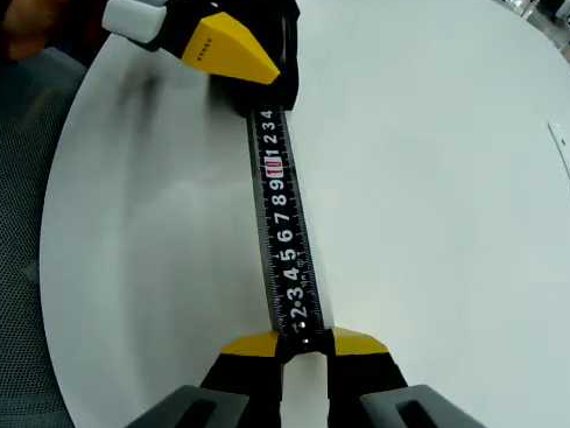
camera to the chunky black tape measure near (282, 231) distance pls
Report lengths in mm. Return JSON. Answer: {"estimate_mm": 118}
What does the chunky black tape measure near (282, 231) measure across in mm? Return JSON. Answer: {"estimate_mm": 23}
